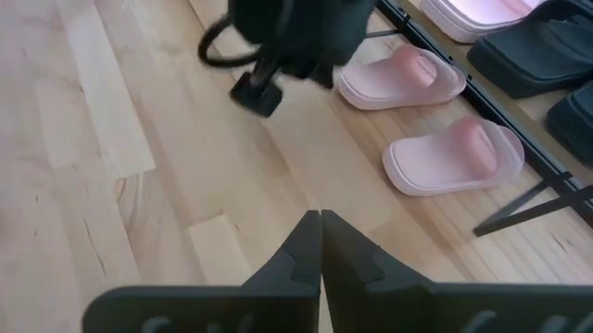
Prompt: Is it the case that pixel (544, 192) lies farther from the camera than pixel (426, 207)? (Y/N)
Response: Y

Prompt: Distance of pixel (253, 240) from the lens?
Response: 31.1 cm

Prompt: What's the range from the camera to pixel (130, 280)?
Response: 26.6 cm

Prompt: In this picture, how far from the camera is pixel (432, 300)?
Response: 3.7 cm

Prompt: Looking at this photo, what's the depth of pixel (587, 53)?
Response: 34.5 cm

